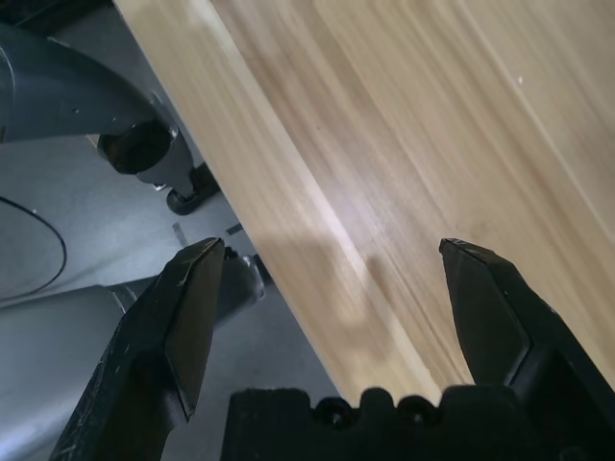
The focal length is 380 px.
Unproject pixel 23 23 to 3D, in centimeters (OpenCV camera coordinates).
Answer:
(-59.3, -43.1, 80.3)

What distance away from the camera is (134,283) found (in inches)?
11.49

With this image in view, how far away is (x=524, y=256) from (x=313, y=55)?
0.585ft

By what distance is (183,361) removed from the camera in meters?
0.085

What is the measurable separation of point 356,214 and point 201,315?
147 mm

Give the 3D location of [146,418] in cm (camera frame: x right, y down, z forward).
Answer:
(-3.1, 3.8, 7.5)

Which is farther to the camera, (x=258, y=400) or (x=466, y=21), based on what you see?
(x=466, y=21)

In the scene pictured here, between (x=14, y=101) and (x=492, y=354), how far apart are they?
1.338 feet

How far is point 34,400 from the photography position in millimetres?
224

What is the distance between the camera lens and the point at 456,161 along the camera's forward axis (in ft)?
0.763

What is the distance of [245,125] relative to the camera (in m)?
0.237

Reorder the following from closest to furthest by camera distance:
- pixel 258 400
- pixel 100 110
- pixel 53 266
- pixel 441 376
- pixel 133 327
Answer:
1. pixel 258 400
2. pixel 133 327
3. pixel 441 376
4. pixel 100 110
5. pixel 53 266

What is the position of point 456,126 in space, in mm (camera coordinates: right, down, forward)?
(94, -62, 234)

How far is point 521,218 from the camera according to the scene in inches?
9.01

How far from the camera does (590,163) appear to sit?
0.230 meters

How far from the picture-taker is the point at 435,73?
237 millimetres

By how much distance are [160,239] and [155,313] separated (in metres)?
0.799

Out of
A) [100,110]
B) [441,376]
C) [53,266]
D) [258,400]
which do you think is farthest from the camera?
[53,266]

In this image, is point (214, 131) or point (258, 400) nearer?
point (258, 400)

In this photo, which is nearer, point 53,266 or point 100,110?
point 100,110

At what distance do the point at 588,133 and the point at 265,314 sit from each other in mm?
689

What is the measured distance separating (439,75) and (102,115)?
1.219ft

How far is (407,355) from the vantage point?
22.5 cm
